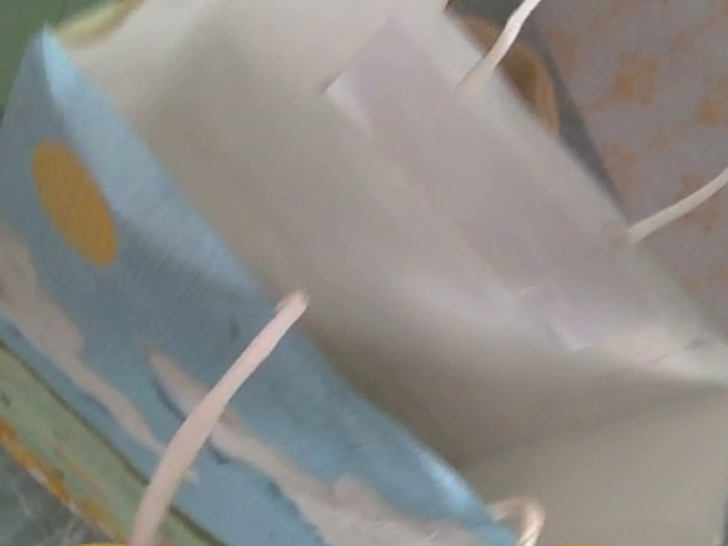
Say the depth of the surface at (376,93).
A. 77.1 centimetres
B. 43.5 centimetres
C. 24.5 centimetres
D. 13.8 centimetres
C

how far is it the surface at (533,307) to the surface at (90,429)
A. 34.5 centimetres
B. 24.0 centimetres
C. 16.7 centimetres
C

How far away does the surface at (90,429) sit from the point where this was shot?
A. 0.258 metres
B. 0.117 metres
A

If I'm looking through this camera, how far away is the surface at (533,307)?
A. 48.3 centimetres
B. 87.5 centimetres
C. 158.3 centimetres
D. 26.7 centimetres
D

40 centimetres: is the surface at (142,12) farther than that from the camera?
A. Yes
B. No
B

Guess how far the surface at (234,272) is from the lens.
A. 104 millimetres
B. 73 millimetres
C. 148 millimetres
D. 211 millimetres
C

